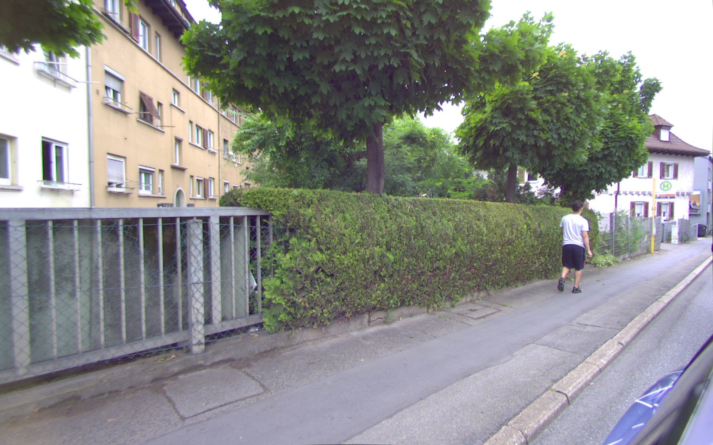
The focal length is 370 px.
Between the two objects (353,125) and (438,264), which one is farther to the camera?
(438,264)

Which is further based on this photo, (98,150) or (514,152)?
(98,150)

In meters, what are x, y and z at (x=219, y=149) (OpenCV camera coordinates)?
(-9.12, -4.58, 25.41)

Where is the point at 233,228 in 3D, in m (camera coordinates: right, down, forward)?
(-1.11, 0.09, 3.44)

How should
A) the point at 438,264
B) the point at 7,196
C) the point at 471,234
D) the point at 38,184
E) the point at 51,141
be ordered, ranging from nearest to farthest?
the point at 438,264
the point at 471,234
the point at 7,196
the point at 51,141
the point at 38,184

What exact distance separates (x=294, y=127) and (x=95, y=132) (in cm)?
1049

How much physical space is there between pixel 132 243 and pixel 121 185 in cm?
1299

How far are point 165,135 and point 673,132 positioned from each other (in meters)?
35.8

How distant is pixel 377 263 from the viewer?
434 cm

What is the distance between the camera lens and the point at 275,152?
475 inches

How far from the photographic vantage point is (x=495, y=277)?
654cm

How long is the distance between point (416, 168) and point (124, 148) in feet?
36.3

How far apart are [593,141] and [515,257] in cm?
328

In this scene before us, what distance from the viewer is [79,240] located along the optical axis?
2.68m

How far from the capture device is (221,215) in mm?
3469

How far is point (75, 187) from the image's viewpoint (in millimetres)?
11026

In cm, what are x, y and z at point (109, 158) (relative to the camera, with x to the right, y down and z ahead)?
(-862, -203, 1312)

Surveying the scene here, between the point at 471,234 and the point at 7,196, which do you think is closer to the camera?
the point at 471,234

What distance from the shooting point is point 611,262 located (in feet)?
38.0

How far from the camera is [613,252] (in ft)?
40.4

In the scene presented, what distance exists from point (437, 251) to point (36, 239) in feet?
14.2

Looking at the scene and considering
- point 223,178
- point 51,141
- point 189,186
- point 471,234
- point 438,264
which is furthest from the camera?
point 223,178

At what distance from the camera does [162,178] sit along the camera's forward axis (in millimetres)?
17169
